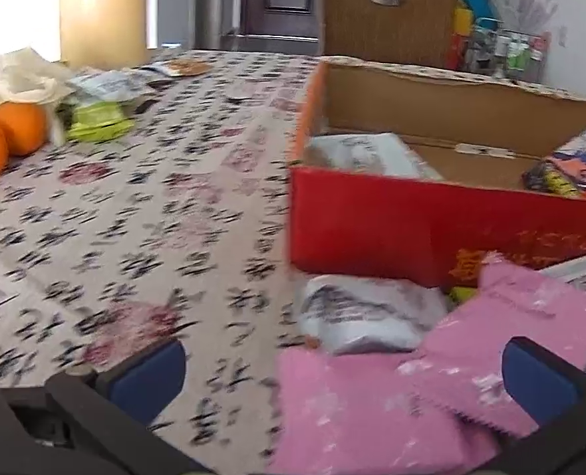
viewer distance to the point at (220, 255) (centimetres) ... 28.8
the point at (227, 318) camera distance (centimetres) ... 24.4
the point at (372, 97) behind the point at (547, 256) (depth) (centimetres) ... 18.8
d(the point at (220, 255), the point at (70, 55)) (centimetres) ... 49.0
